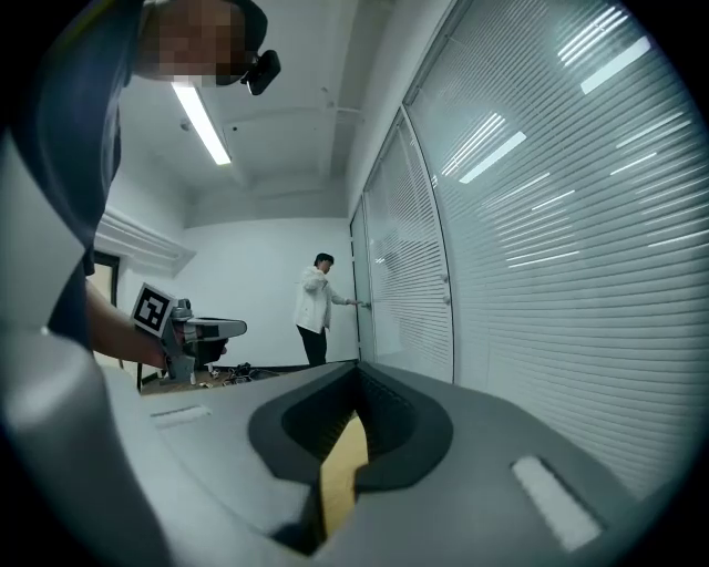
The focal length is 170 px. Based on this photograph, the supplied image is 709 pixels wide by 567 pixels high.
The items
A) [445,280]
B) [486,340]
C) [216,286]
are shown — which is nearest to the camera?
[486,340]

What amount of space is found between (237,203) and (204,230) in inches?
31.57

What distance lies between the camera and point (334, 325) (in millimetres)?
2603

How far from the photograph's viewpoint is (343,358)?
2584mm

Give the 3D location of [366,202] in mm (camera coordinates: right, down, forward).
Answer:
(114, -899, 1785)

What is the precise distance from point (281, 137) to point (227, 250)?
6.498ft

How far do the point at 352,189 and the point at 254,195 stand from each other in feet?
5.975

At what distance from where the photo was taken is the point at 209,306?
2.291 metres

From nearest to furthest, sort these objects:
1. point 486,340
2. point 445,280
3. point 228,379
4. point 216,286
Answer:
point 486,340
point 445,280
point 228,379
point 216,286

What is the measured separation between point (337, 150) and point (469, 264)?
2678 millimetres

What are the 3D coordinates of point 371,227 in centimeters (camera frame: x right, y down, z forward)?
(16.3, -56.3, 169.0)

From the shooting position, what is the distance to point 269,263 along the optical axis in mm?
2524

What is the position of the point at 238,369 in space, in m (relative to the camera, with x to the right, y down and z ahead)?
(-1.807, 1.355, 2.093)

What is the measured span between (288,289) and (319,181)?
2014 millimetres

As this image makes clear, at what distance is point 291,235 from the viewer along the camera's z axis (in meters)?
2.604

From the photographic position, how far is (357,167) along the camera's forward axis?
1931 millimetres

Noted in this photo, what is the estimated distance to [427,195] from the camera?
780 mm

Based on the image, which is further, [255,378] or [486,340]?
[255,378]

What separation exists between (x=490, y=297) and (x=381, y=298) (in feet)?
3.476

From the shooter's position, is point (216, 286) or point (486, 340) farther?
point (216, 286)

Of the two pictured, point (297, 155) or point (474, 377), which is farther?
point (297, 155)

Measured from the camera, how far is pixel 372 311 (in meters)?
1.765

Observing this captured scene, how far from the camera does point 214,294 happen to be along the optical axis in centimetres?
232.3
